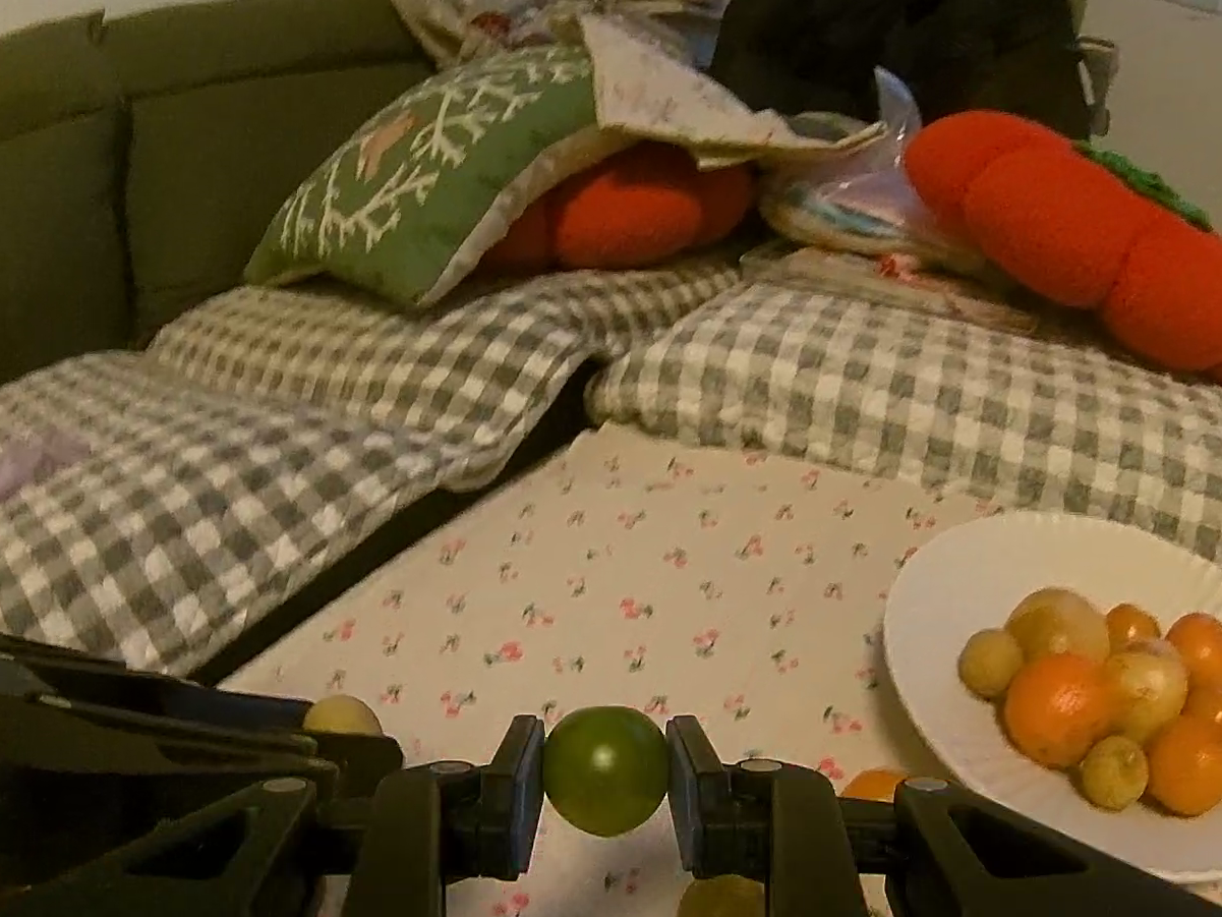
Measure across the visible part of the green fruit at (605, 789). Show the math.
True span ≈ 2.4 cm
Opposite edges: (605, 707), (605, 837)
Span in the image = 837 - 707 = 130 px
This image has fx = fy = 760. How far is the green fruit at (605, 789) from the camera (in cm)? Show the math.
Distance from the camera = focal length · true span / span in the image = 760 · 2.4 / 130 = 14.0 cm
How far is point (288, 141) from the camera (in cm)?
75.2
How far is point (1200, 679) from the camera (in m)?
0.230
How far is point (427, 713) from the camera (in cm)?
30.8
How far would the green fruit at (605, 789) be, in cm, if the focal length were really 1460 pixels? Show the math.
Distance from the camera = focal length · true span / span in the image = 1460 · 2.4 / 130 = 27.0 cm
